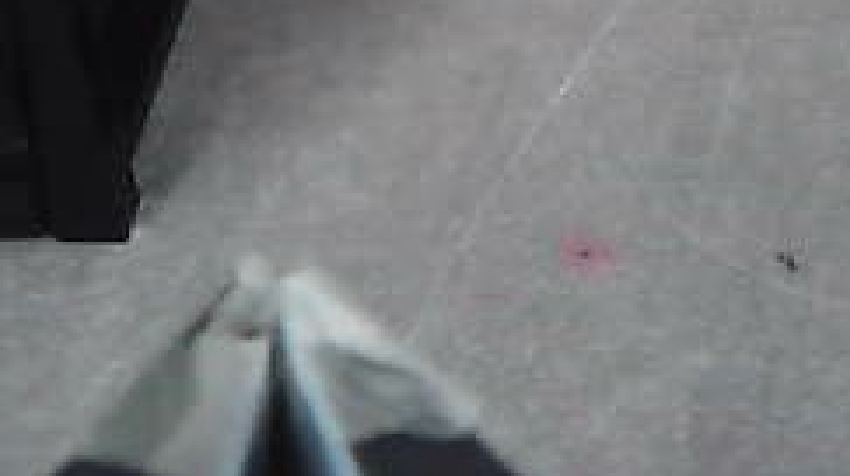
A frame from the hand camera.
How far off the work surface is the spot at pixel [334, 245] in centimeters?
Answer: Its height is 0.0 centimetres.
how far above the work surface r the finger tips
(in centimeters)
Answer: I'd estimate 12.2 centimetres.
